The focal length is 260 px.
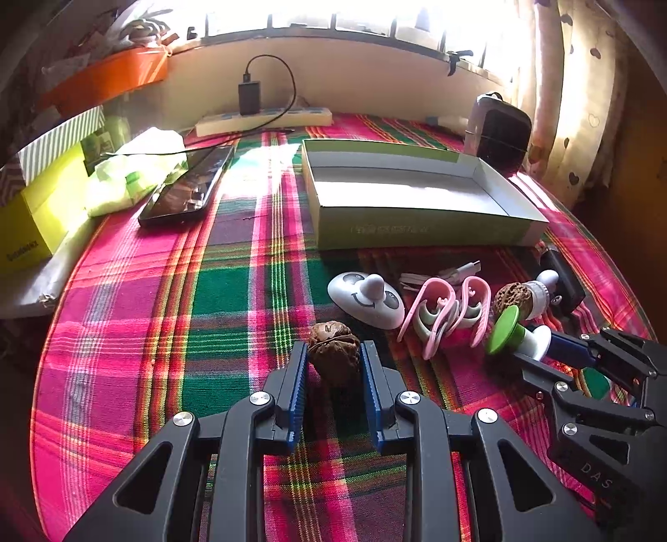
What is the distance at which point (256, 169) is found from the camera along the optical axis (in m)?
0.265

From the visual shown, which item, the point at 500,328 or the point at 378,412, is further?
the point at 500,328

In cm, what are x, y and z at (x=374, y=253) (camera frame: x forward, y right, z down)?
(18.4, 3.0, -2.2)

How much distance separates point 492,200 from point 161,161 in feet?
1.364

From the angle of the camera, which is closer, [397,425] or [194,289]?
[397,425]

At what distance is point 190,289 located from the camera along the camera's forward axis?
152 millimetres

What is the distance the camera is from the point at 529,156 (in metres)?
0.418

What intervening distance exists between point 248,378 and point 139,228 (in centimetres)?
18.7

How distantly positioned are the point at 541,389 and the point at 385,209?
0.471 feet

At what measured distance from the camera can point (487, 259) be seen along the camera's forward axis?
0.644ft

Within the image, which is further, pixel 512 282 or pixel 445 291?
pixel 512 282

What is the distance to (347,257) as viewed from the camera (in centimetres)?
18.0

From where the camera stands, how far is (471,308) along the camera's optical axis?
0.141 meters

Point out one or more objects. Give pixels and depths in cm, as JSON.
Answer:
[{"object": "walnut", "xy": [334, 352], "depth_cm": 10.3}, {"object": "bench", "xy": [234, 292], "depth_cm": 15.3}]

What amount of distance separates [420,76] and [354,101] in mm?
185

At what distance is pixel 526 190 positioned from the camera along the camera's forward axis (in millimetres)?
344

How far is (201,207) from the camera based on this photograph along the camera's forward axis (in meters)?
0.195

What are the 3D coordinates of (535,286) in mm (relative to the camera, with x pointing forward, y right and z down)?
(142, 145, 2)
